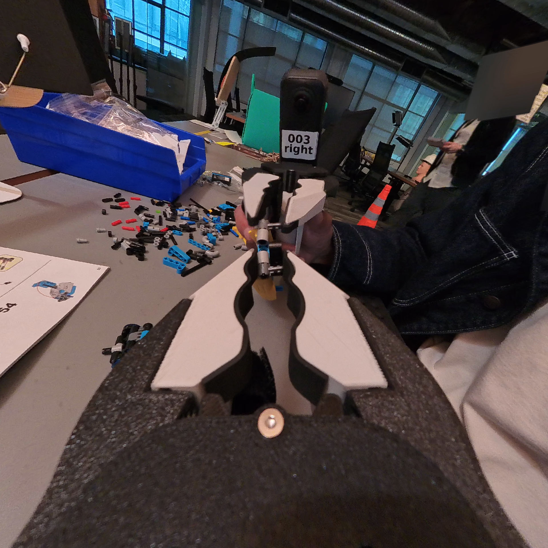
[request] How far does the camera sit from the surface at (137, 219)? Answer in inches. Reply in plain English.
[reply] Looks like 14.9 inches.
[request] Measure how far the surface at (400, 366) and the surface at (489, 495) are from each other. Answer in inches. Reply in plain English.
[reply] Approximately 1.1 inches.
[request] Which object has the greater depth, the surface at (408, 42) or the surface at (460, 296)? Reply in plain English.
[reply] The surface at (408, 42) is the more distant one.
